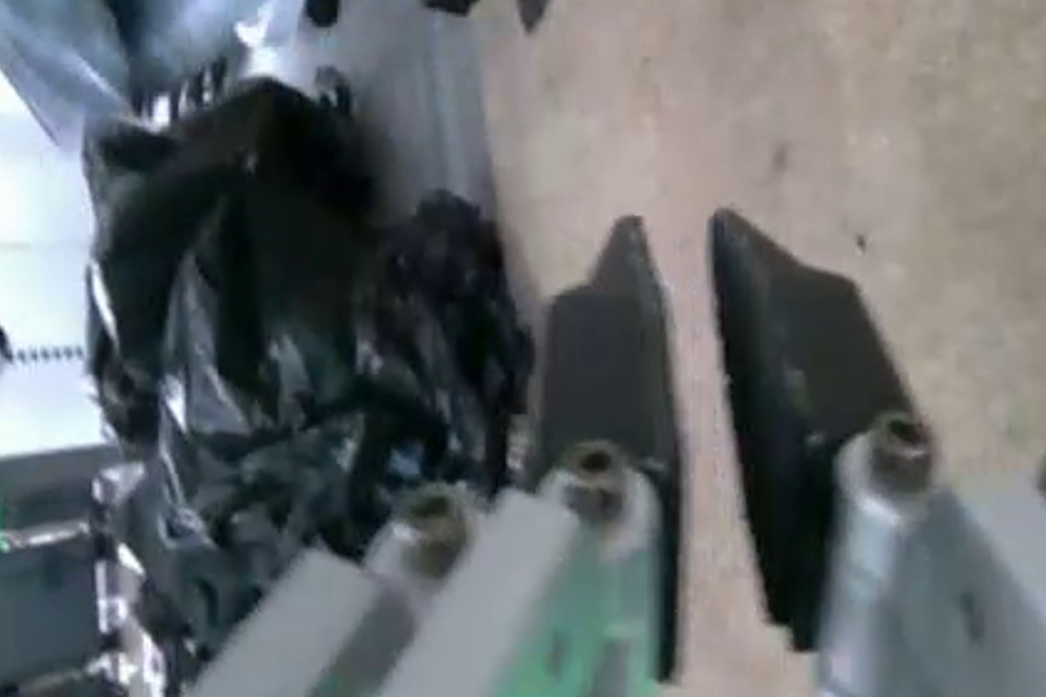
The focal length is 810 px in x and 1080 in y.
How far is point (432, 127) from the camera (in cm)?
101.8
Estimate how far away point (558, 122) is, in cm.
80.3
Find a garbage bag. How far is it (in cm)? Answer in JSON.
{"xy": [306, 360], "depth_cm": 80.8}
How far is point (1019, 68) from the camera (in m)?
0.454
